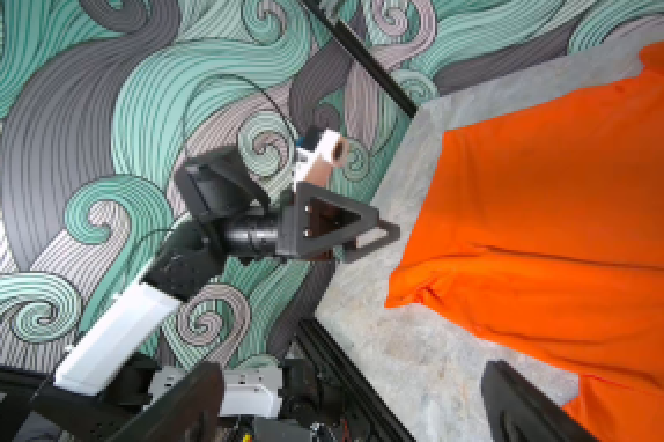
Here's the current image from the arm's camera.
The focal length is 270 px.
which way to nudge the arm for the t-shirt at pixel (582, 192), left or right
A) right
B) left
A) right
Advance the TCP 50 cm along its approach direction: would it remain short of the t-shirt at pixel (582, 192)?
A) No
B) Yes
A) No
